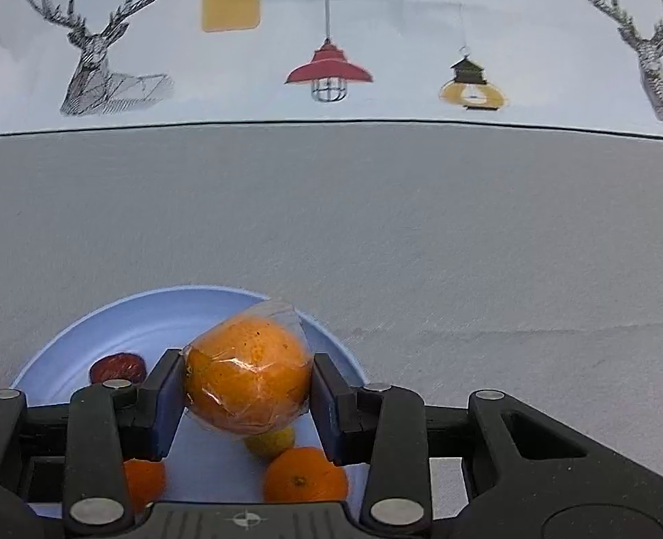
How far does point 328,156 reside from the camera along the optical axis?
399mm

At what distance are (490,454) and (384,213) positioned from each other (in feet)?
0.951

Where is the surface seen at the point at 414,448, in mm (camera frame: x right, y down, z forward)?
(14, 29, 78)

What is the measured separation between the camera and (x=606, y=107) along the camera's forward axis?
1.457 ft

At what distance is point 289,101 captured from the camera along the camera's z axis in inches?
17.63

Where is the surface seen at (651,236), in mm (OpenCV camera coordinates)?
(249, -21, 337)

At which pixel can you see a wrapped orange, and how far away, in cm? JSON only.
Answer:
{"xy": [250, 377], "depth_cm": 12.8}

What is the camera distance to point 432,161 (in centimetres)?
39.3

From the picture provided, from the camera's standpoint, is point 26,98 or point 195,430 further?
point 26,98

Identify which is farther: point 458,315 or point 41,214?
point 41,214

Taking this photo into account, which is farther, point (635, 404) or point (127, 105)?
point (127, 105)

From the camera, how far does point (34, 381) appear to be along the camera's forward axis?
243mm

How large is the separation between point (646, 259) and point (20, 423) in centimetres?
38.1

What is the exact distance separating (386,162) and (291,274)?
13.1 centimetres

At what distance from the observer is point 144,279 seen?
12.63 inches

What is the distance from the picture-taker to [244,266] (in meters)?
0.328

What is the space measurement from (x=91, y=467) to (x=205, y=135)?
1.286 feet

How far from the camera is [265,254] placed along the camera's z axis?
0.333m
